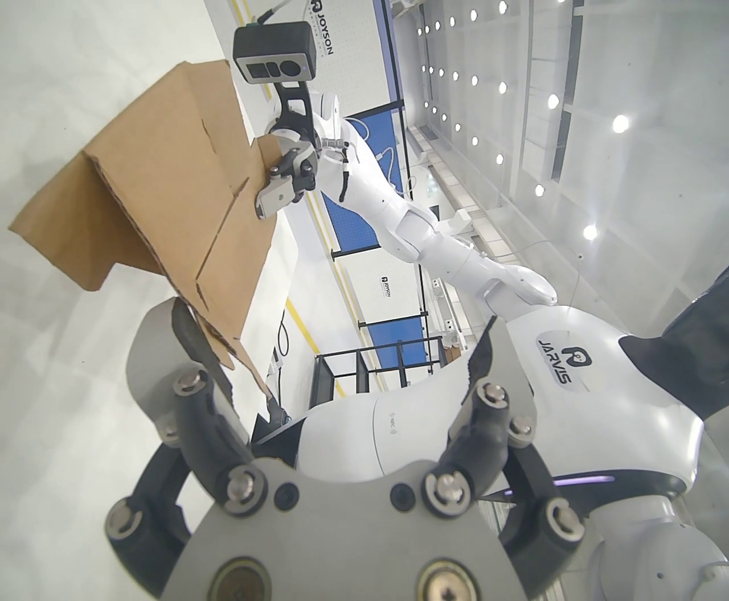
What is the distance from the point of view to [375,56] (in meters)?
2.167

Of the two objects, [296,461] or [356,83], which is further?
[356,83]

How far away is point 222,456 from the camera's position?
2.55 inches

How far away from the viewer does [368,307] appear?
3.995m

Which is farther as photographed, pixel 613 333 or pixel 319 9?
pixel 319 9

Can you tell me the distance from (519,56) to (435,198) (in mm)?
2731

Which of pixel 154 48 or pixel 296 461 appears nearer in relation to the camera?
pixel 154 48

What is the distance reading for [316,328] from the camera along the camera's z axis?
2648 mm

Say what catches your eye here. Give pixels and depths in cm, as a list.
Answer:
- white table (68, 409): 18.2 cm

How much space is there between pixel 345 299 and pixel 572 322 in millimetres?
3515

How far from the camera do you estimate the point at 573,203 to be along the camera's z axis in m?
3.857

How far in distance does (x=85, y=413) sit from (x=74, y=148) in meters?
0.220

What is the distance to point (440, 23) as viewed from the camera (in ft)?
16.570

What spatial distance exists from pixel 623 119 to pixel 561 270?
215.9 centimetres

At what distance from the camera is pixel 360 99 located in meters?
2.382

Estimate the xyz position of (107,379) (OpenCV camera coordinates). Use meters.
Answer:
(-0.201, 0.062, 0.217)

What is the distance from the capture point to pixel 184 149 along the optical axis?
13.7 centimetres

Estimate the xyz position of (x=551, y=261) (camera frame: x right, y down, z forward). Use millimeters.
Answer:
(3375, -726, 4400)
